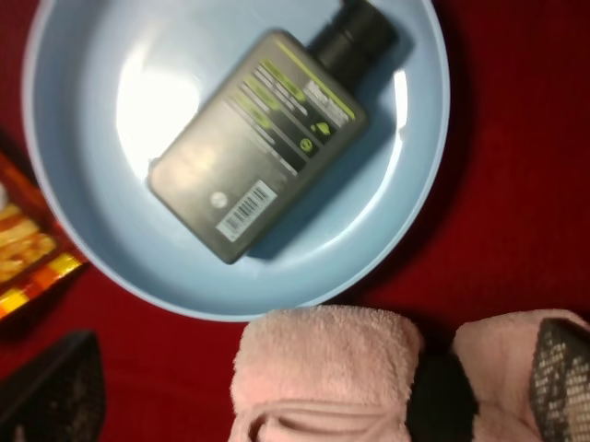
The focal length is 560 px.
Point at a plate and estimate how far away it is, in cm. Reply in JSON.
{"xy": [387, 212], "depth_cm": 28.4}
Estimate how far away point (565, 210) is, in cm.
28.4
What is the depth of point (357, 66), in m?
0.257
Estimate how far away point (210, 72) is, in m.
0.294
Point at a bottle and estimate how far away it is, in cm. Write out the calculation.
Pixel: (263, 138)
Endpoints: (232, 72), (330, 163)
Apparent size = sqrt((330 - 232)^2 + (163 - 72)^2) = 134 px
Real size: about 6.1 cm
Depth = focal length * real size / apparent size = 560 * 6.1 / 134 = 25.5 cm
